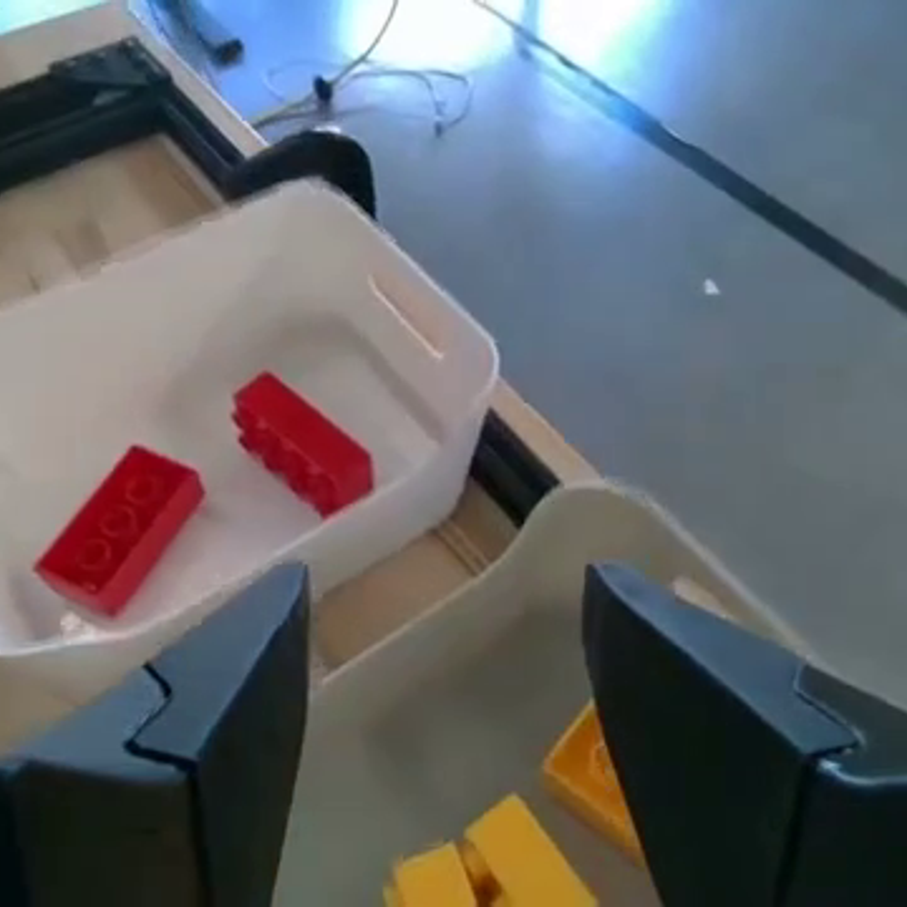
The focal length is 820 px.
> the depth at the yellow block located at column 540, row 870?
23.2 cm
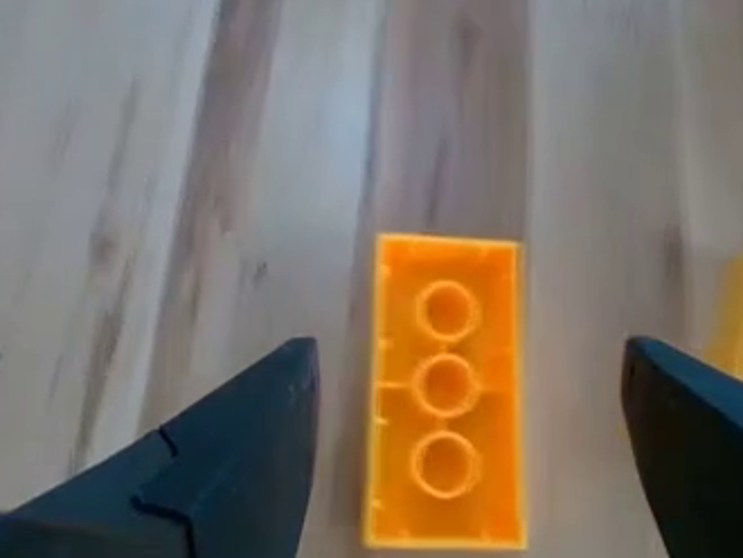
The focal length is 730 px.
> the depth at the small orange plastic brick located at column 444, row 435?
14.8 cm
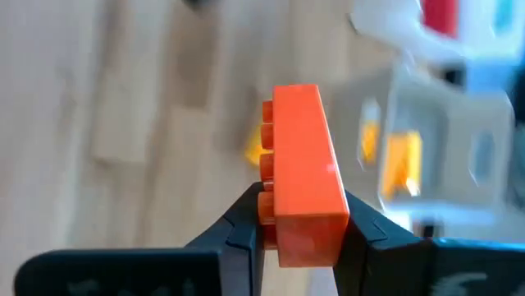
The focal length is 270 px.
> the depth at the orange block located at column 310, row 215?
7.0 cm
